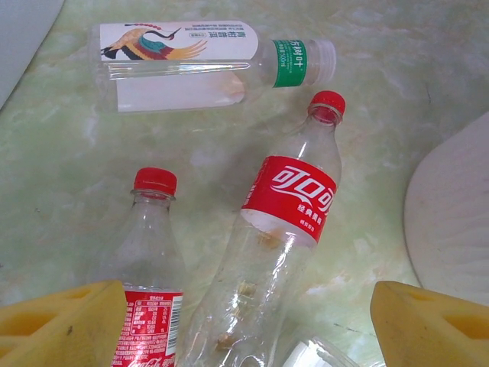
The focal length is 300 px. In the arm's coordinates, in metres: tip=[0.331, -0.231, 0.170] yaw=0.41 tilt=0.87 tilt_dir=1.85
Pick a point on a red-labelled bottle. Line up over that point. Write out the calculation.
Red-labelled bottle: at (286, 206)
Spot straight below the gripper: (221, 285)
Gap right in the picture ≈ 0.040 m
Gap up in the picture ≈ 0.049 m
Picture right, in the arm's axes = (cos(yaw), sin(yaw)) = (cos(0.41), sin(0.41)) = (0.917, 0.399)
Picture up, in the arm's axes = (-sin(yaw), cos(yaw)) = (-0.399, 0.917)
Move = gap right × picture right + gap up × picture up = 0.040 × (0.917, 0.399) + 0.049 × (-0.399, 0.917) = (0.017, 0.061) m
New position = tip + move = (0.331, -0.231) + (0.017, 0.061) = (0.348, -0.170) m
Distance to move = √(0.017² + 0.061²) = 0.063 m
Lined up before moving (within 0.02 m)? 0.063 ≥ 0.02, so no
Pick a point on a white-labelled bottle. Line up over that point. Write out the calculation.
White-labelled bottle: at (191, 65)
Spot straight below the gripper: (221, 285)
Gap right in the picture ≈ -0.031 m
Gap up in the picture ≈ 0.157 m
Picture right, in the arm's axes = (cos(yaw), sin(yaw)) = (cos(0.41), sin(0.41)) = (0.917, 0.399)
Picture up, in the arm's axes = (-sin(yaw), cos(yaw)) = (-0.399, 0.917)
Move = gap right × picture right + gap up × picture up = -0.031 × (0.917, 0.399) + 0.157 × (-0.399, 0.917) = (-0.091, 0.132) m
New position = tip + move = (0.331, -0.231) + (-0.091, 0.132) = (0.240, -0.099) m
Distance to move = √((-0.091)² + 0.132²) = 0.160 m
Lined up before moving (within 0.02 m)? 0.160 ≥ 0.02, so no
